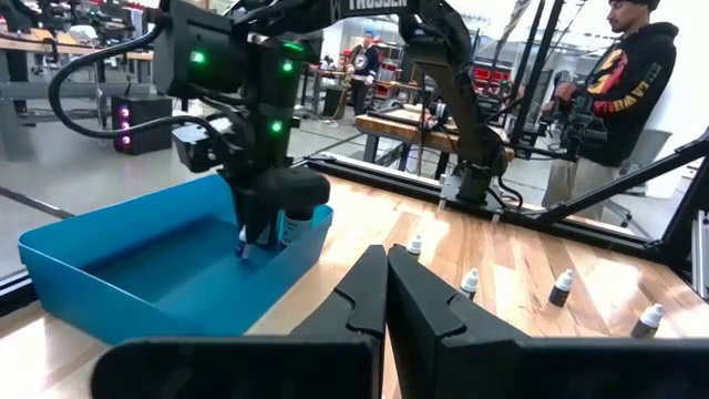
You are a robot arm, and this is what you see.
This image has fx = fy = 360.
how far forward along the tool axis is the blue bin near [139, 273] relative to the finger tips
Reply in plain English. -> 0.226 metres.
Is the blue bin to your left, gripper-wise? Answer yes or no. -> Yes
